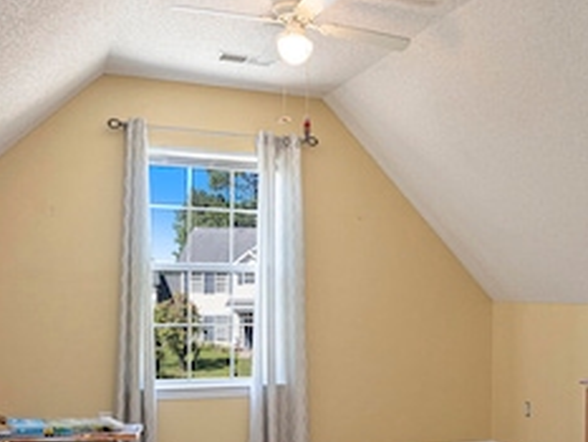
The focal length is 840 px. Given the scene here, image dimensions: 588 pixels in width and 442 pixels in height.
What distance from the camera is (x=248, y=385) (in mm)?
5644

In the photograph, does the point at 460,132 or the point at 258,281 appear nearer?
the point at 460,132

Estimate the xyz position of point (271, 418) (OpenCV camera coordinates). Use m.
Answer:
(-0.14, 1.29, 5.47)

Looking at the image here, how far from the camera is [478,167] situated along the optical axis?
484 centimetres

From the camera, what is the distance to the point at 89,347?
537 centimetres

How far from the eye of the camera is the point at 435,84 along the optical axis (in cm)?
455

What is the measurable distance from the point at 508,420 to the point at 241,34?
327cm

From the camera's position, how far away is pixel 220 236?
5811 mm

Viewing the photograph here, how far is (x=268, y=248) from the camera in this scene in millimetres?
5625

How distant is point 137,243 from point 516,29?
274 cm

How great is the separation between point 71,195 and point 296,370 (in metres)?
1.74

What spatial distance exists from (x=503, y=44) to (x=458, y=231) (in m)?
2.11

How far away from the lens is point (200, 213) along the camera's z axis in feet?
19.0

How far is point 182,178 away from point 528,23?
2.86m

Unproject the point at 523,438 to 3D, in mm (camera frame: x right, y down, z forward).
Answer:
(1622, 1536, 5652)

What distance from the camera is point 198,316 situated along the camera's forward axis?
18.8 ft

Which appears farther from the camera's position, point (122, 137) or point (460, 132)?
point (122, 137)

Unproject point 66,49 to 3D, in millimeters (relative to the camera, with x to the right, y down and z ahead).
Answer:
(-985, -752, 4111)

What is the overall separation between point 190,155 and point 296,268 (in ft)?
3.30

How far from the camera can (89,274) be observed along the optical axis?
5423 mm
